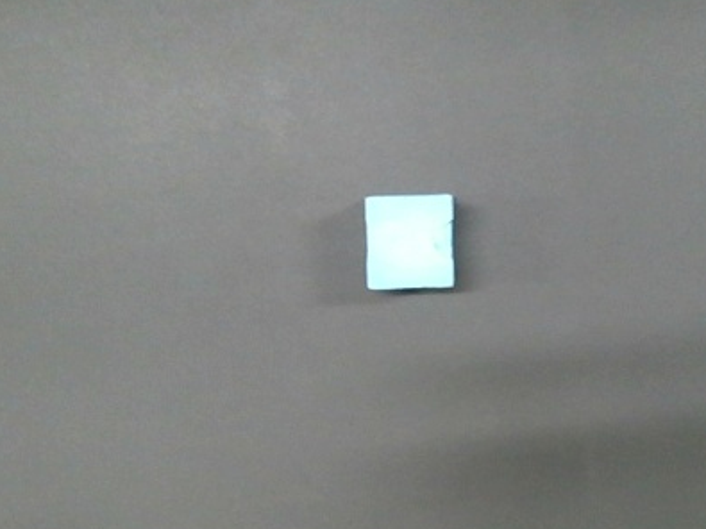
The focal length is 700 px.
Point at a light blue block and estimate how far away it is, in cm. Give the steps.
Location: (410, 243)
Edge pixels: (408, 196), (411, 291)
Span in pixels = √((411 − 408)² + (291 − 196)²) = 95 px
Actual span ≈ 6.4 cm
Depth = focal length × actual span / span in pixels = 700 × 6.4 / 95 = 47.2 cm
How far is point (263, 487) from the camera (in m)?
0.56
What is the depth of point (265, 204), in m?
0.52
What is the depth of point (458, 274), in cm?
52.9
